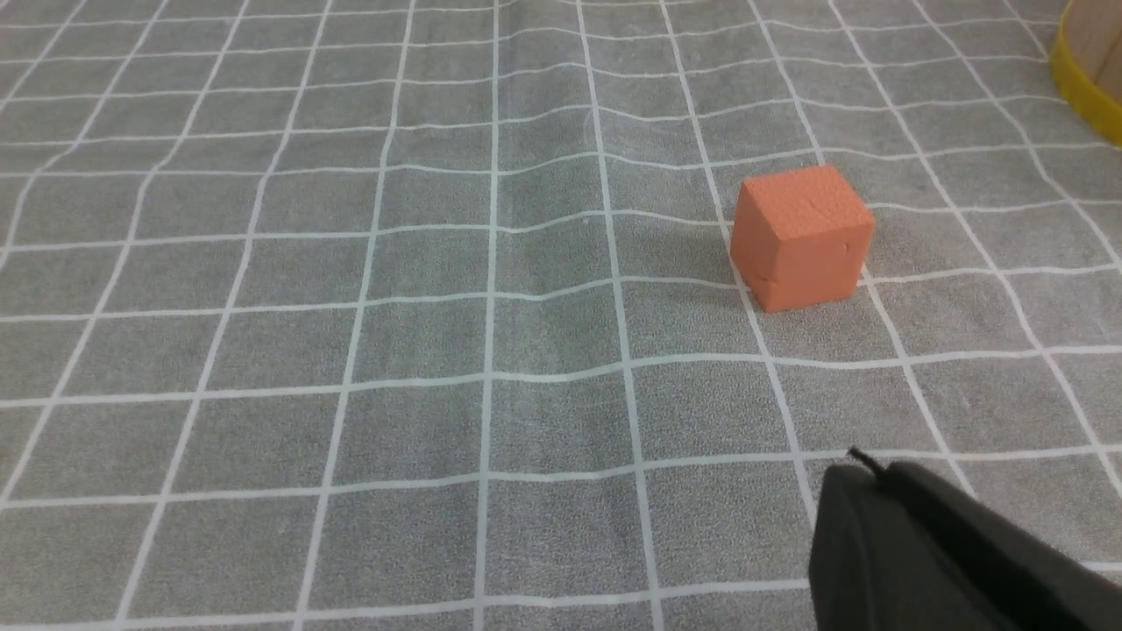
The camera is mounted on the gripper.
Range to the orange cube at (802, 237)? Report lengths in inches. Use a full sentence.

Relative to the camera, the orange cube at (802, 237) sits at a depth of 10.4 in.

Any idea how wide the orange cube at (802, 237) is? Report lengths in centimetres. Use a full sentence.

The orange cube at (802, 237) measures 5.2 cm across.

